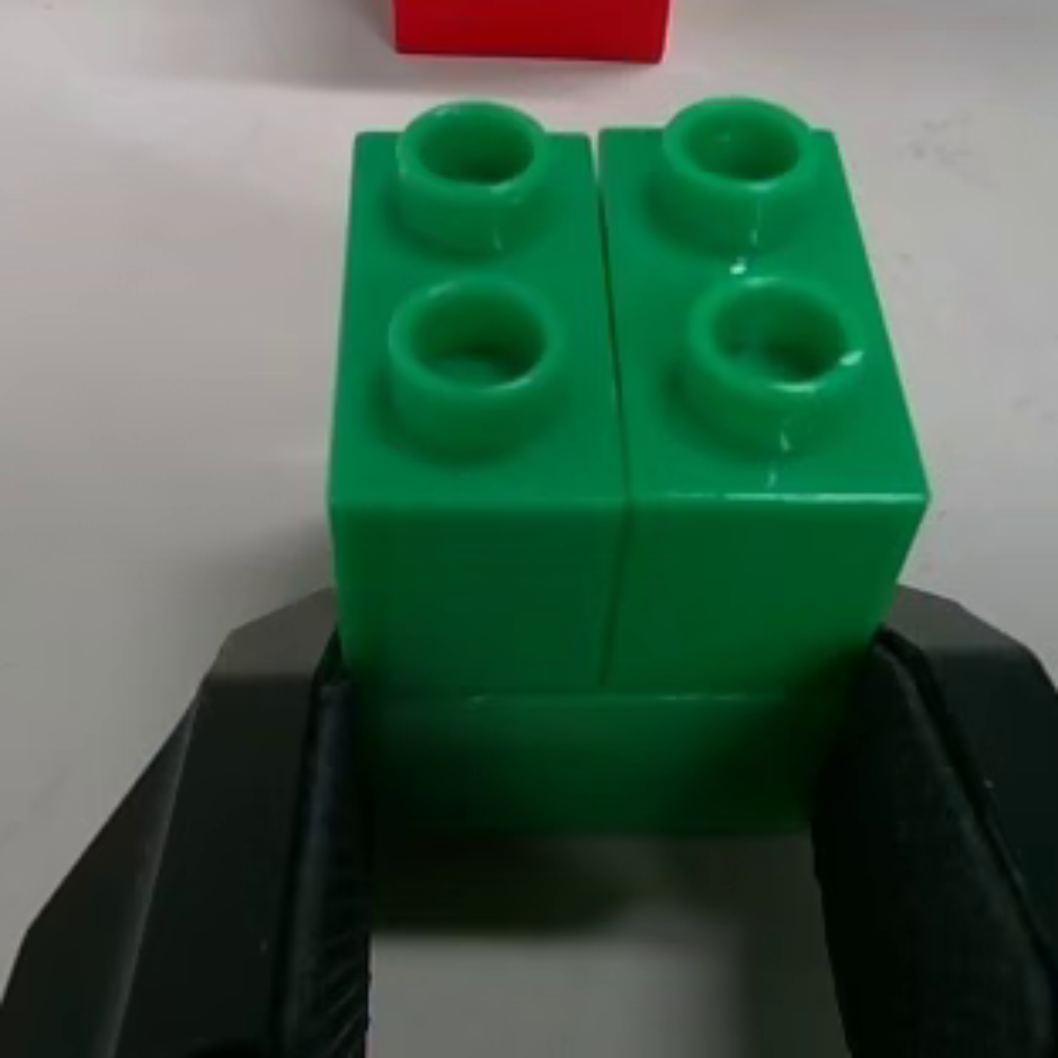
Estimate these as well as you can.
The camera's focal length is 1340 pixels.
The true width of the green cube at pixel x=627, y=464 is 3.3 centimetres.
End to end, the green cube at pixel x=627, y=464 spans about 4.8 centimetres.
